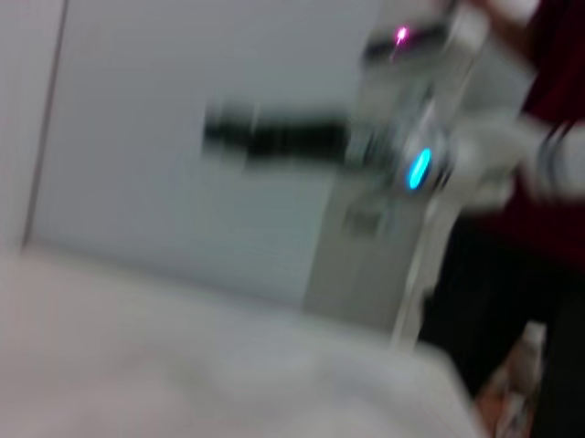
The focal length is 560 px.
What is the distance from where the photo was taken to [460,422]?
530 millimetres

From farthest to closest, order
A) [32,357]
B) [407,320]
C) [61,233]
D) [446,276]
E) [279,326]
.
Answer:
[407,320] → [446,276] → [61,233] → [279,326] → [32,357]

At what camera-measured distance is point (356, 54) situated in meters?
0.742

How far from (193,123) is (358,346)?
0.365 metres

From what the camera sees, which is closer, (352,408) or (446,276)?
(352,408)

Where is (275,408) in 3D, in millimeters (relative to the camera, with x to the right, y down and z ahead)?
(-9, 157, 469)

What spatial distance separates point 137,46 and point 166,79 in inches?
2.19

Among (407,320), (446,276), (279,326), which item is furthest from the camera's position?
(407,320)

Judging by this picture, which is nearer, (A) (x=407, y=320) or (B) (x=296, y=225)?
(B) (x=296, y=225)

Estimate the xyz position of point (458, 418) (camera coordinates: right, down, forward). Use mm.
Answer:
(164, 189, 538)

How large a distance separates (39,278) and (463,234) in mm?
915

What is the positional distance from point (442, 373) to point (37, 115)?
0.595 meters

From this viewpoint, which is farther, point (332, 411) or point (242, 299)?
point (242, 299)

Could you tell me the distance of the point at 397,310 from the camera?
1938 mm

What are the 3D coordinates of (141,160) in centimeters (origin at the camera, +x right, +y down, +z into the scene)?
(-19.8, -8.5, 76.3)

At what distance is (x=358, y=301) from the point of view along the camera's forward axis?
1.926 meters

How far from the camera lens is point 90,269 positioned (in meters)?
0.681

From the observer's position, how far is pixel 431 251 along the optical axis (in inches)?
72.24

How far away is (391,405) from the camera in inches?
20.84

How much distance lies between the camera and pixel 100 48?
0.740 meters

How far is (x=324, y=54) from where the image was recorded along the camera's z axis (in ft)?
2.432

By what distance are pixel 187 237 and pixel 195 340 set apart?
0.247 meters

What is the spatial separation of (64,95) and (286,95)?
0.971 feet
